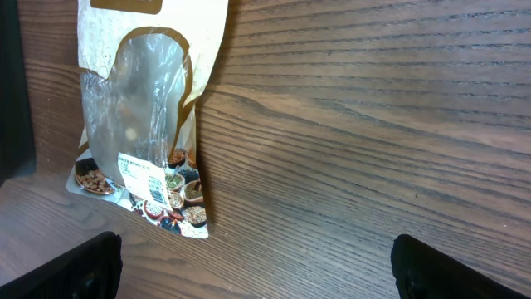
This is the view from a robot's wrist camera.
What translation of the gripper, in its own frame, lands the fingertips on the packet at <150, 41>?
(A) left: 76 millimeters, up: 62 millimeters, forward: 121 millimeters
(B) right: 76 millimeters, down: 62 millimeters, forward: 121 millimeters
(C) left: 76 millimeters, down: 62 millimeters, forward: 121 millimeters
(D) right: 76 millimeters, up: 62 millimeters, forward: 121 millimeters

A

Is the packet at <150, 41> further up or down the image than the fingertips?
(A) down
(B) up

B

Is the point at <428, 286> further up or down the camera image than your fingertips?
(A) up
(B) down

B

